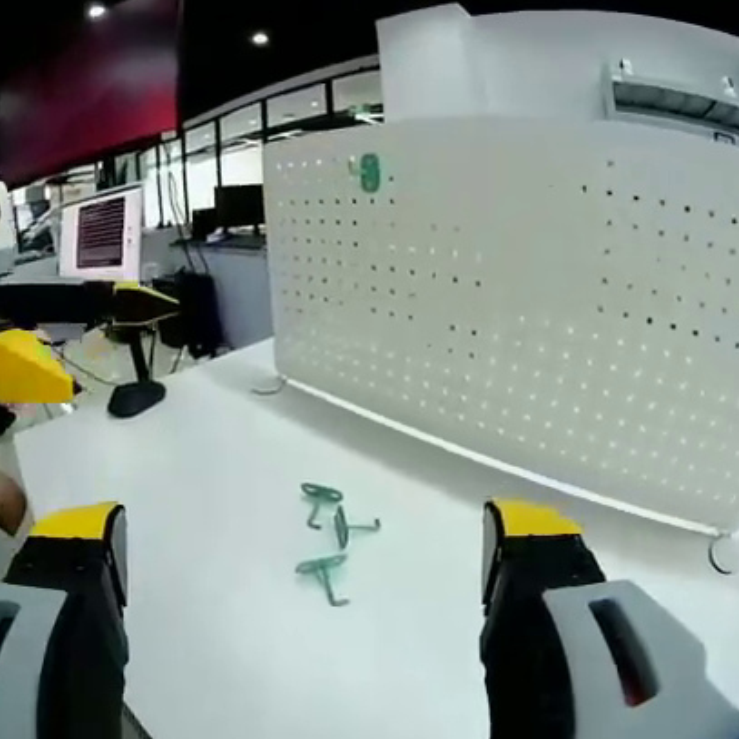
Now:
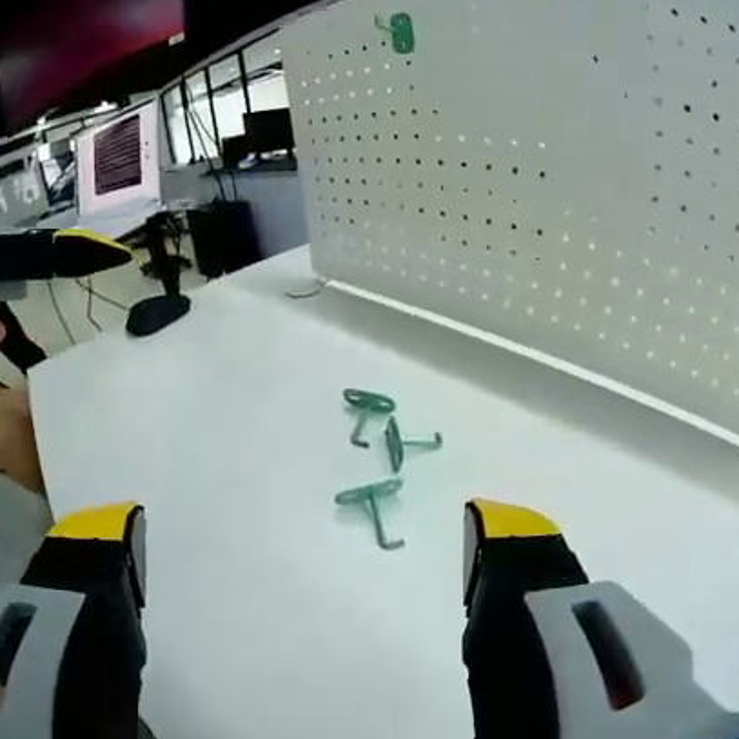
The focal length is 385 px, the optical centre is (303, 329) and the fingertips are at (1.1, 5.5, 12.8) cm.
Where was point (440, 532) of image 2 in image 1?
[379, 595]
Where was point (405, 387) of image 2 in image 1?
[350, 479]
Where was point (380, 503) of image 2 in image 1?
[330, 572]
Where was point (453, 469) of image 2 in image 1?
[389, 547]
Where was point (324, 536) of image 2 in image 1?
[284, 599]
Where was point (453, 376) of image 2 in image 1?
[391, 469]
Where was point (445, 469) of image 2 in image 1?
[383, 547]
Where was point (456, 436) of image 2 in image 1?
[392, 521]
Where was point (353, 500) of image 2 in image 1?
[308, 570]
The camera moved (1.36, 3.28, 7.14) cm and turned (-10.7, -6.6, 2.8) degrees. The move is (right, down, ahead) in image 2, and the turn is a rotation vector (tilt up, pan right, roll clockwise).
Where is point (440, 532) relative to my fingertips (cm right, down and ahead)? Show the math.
Same point in image 1: (379, 595)
Lens distortion: too large to triangulate
Estimated depth ≈ 20.3 cm
Right of the camera ≈ 8.4 cm
Down from the camera ≈ 12.6 cm
Offset = (right, down, depth) - fingertips = (8.4, 12.6, 20.3) - (1.1, 5.5, 12.8) = (7.3, 7.1, 7.5) cm
Is that point where the fingertips would close? no
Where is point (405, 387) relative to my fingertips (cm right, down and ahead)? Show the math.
Same point in image 1: (350, 479)
Lens distortion: too large to triangulate
Estimated depth ≈ 33.2 cm
Right of the camera ≈ 9.1 cm
Down from the camera ≈ 5.2 cm
Offset = (right, down, depth) - fingertips = (9.1, 5.2, 33.2) - (1.1, 5.5, 12.8) = (8.0, -0.3, 20.4) cm
Is that point where the fingertips would close? no
